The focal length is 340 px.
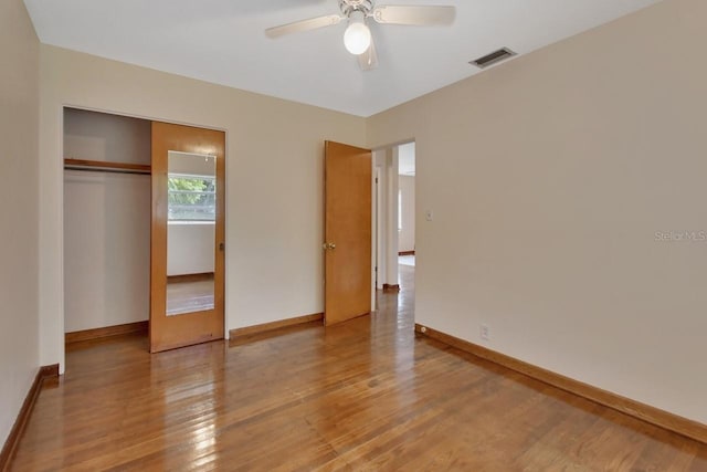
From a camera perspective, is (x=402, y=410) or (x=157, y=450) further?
(x=402, y=410)

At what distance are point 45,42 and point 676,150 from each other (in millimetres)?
4402

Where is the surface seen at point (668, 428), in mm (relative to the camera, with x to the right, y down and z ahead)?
(1889, 1151, 2016)

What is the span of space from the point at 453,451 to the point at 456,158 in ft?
7.97

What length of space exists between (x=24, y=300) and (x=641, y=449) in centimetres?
377

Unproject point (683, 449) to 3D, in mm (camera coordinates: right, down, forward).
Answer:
(1810, 1170, 1848)

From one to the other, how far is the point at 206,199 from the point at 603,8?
136 inches

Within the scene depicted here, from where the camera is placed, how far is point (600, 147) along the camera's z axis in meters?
2.30

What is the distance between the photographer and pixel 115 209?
3.50 metres

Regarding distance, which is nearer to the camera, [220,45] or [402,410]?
[402,410]

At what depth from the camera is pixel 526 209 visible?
8.93 ft

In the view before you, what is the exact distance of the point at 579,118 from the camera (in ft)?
7.87

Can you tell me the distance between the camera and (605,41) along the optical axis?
2260 millimetres

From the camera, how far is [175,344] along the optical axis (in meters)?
3.23

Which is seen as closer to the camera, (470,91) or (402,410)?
(402,410)

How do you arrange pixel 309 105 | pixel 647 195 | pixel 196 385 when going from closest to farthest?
pixel 647 195
pixel 196 385
pixel 309 105

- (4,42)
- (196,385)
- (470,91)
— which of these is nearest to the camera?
(4,42)

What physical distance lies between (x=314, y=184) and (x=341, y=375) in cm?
224

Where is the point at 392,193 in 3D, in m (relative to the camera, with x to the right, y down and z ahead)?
(0.67, -0.72, 5.79)

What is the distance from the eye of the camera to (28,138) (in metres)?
2.23

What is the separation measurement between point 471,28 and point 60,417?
3.68 m

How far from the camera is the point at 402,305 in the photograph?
15.7ft

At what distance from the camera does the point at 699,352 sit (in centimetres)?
193
